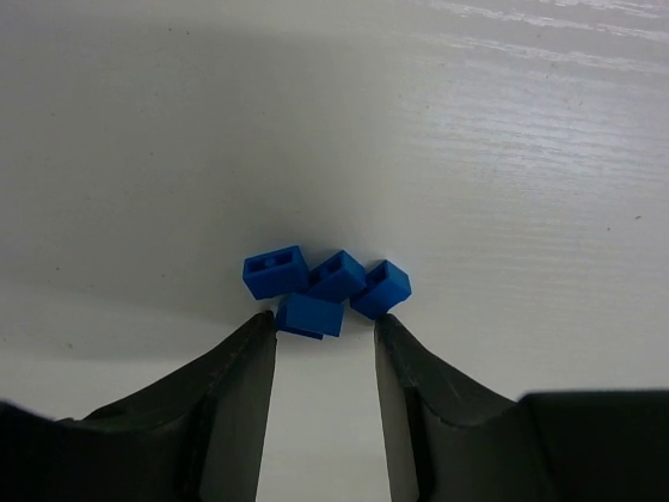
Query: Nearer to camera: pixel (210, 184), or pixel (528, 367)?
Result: pixel (210, 184)
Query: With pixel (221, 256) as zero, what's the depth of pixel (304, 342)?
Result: 2.6 cm
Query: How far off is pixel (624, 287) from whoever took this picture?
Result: 14.5 cm
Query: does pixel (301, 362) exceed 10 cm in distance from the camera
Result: yes
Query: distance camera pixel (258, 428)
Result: 12.5 cm
